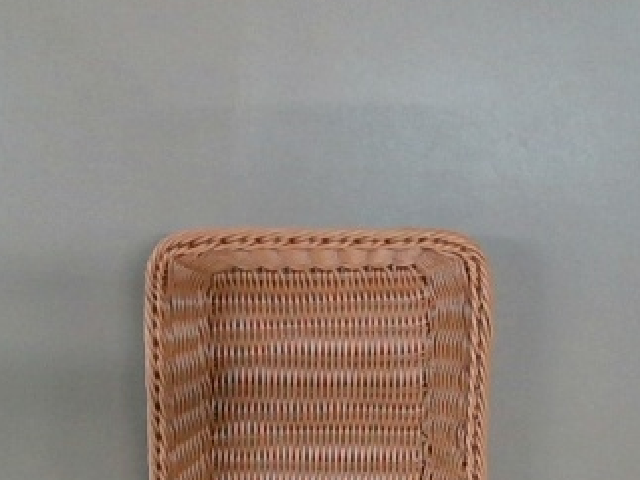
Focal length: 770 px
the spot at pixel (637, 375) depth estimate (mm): 591
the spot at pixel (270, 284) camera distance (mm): 592
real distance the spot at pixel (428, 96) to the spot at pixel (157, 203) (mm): 223
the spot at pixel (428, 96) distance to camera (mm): 583
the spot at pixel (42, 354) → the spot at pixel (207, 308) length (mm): 137
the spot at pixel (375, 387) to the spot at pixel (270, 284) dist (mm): 114
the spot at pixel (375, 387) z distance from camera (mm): 595
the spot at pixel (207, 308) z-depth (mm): 591
